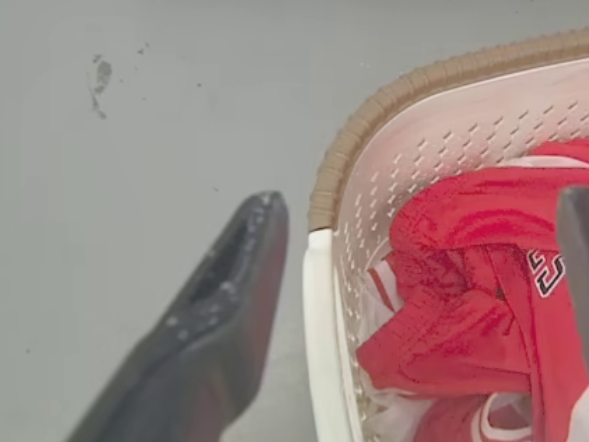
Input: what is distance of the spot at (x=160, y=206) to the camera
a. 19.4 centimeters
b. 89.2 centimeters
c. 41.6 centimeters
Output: c
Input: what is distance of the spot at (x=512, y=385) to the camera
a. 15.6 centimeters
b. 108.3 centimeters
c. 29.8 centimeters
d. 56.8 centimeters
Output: c
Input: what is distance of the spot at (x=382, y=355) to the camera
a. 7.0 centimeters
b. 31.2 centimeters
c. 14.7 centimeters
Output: b
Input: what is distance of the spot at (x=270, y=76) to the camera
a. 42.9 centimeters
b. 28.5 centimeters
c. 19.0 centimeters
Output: a
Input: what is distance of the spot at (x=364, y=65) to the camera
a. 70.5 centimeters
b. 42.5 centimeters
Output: b
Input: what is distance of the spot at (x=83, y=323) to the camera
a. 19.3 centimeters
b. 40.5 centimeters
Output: b
